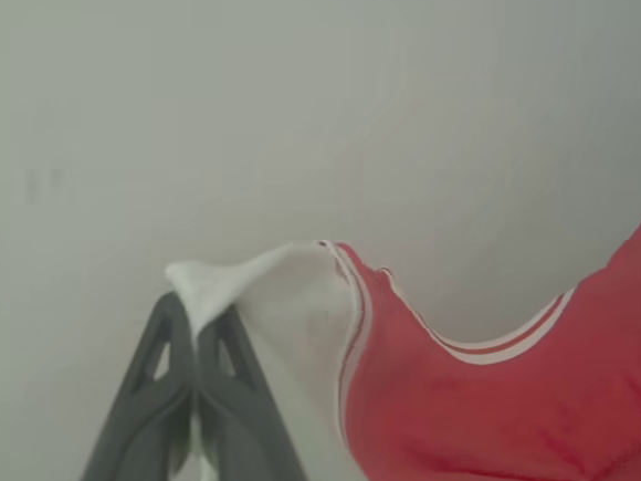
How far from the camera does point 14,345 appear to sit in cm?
28.6

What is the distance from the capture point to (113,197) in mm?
284

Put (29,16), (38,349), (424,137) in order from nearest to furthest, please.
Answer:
1. (29,16)
2. (38,349)
3. (424,137)

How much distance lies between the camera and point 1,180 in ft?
0.839

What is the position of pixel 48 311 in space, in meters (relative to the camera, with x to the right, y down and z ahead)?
(-0.156, 0.040, 0.288)

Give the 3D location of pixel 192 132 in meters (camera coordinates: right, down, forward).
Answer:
(-0.069, -0.060, 0.291)

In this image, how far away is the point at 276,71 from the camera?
30.0cm

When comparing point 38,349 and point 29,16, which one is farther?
point 38,349

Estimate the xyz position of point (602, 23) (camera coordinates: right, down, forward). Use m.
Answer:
(0.178, -0.138, 0.381)

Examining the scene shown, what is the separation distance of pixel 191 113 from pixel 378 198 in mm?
133

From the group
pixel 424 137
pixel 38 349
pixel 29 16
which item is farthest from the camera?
pixel 424 137

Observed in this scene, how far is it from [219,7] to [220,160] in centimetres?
7.9

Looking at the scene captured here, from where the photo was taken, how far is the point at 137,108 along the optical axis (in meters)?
0.275

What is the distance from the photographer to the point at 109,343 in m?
0.311

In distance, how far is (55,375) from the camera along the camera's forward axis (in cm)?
30.3

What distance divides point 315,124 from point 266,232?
0.228 feet

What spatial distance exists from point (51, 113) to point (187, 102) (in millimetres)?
71

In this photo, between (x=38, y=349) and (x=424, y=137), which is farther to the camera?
(x=424, y=137)

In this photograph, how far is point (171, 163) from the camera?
292 mm

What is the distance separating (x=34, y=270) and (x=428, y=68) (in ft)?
0.842

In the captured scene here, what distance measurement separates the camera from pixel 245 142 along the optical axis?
306 millimetres

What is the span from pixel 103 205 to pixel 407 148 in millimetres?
188
